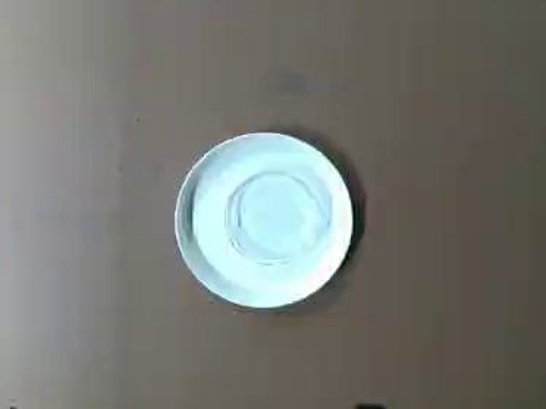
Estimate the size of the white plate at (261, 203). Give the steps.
Physical size: about 18.6 cm
Opposite edges: (202, 158), (327, 282)
Size in the image = sqrt((327 - 202)^2 + (282 - 158)^2) = 176 px
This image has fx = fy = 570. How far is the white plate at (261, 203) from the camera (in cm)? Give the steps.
Distance from the camera = focal length * physical size / size in the image = 570 * 18.6 / 176 = 60.2 cm
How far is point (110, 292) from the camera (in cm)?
62.9
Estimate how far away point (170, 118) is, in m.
0.602
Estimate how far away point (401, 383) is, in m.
0.629
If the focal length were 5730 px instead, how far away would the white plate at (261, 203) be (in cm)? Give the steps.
Distance from the camera = focal length * physical size / size in the image = 5730 * 18.6 / 176 = 605.6 cm
